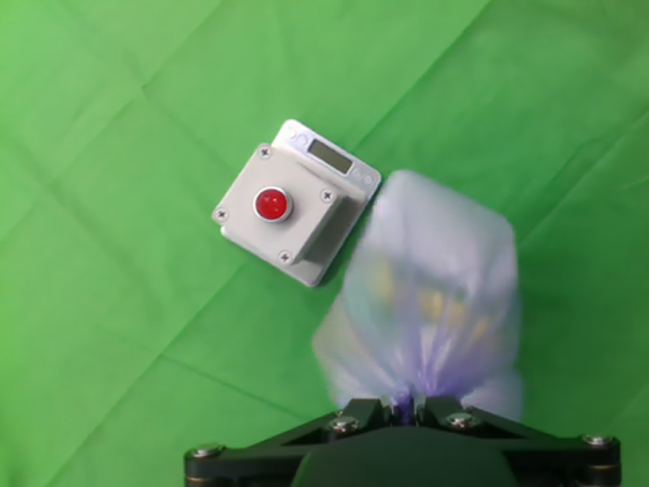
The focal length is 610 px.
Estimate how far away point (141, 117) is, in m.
0.580
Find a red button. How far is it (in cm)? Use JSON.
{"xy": [272, 203], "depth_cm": 47.0}
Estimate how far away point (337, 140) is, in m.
0.581
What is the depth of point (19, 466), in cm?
59.0
